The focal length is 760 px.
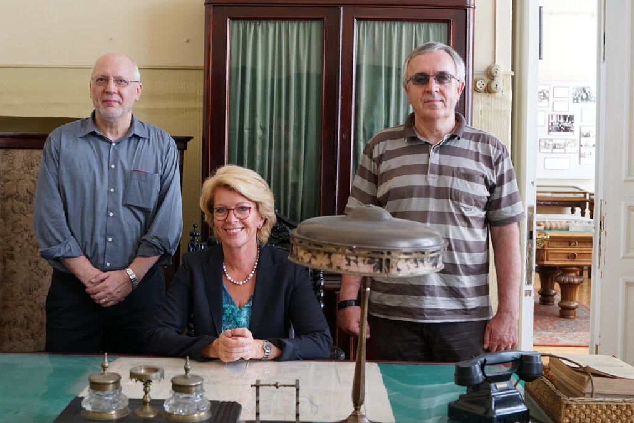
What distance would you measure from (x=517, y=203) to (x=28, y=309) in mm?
2491

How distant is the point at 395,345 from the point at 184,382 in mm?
1140

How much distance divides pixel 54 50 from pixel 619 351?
11.9 ft

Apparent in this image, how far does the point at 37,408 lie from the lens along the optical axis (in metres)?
1.79

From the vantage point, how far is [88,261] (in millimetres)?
3025

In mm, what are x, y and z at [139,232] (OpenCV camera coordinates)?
(-736, 85, 3118)

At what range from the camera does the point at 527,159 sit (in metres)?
3.98

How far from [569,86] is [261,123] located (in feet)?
23.7

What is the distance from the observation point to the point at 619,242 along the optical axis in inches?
174

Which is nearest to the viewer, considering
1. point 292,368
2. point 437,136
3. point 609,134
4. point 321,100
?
point 292,368

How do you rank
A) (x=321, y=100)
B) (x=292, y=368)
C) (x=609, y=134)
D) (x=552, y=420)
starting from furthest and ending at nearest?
(x=609, y=134) > (x=321, y=100) > (x=292, y=368) > (x=552, y=420)

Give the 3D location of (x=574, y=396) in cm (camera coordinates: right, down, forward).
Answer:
(58, 42, 175)

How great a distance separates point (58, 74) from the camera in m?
4.05

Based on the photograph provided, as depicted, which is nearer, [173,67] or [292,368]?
[292,368]

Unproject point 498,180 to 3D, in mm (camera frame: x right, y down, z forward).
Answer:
(629, -107, 2631)

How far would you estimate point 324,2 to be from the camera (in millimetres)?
3582

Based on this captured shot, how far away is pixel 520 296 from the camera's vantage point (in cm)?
398

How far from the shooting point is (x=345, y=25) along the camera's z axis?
360 centimetres

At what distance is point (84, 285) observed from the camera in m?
3.00

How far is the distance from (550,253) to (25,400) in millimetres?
5744

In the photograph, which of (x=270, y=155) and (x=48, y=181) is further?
(x=270, y=155)

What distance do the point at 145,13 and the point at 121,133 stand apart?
1.16m

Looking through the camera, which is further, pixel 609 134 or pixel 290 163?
pixel 609 134
